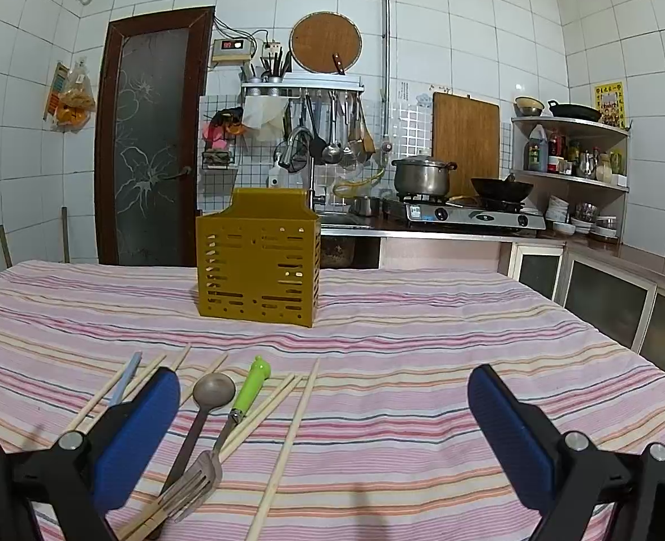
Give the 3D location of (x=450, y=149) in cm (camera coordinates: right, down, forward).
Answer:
(64.7, -65.2, 174.0)

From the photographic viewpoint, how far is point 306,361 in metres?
0.338

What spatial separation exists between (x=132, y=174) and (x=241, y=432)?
1832 mm

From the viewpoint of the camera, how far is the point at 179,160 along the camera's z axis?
1.628m

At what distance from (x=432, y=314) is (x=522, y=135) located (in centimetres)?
187.9

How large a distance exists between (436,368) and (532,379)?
10.2 cm

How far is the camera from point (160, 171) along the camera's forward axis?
1.633 meters

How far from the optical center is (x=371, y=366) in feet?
1.093

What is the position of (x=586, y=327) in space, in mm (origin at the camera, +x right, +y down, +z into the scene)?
(347, 78, 379)

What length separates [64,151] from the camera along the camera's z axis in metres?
1.493

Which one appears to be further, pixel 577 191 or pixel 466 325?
pixel 577 191

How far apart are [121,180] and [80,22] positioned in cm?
111.6

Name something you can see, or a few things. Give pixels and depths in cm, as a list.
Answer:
- yellow slotted holder (259, 265): 41.8 cm

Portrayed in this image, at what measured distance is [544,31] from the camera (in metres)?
1.629

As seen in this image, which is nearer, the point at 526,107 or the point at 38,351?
the point at 38,351

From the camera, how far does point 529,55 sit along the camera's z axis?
1666mm

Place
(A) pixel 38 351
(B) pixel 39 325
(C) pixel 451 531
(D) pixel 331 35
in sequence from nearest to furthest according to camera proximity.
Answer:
1. (C) pixel 451 531
2. (A) pixel 38 351
3. (B) pixel 39 325
4. (D) pixel 331 35

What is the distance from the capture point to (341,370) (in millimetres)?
326
